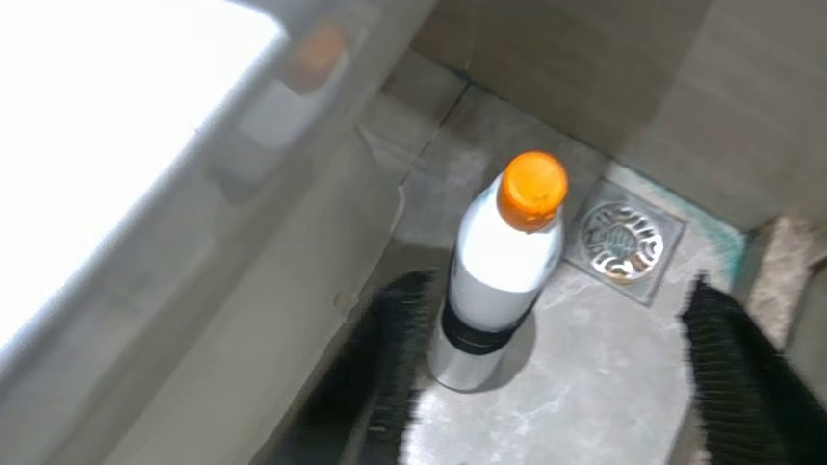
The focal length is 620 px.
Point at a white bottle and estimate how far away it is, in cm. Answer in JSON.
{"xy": [509, 241], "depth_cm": 31.2}
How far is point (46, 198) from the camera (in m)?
0.11
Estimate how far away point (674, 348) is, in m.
0.58
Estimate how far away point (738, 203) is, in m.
0.59
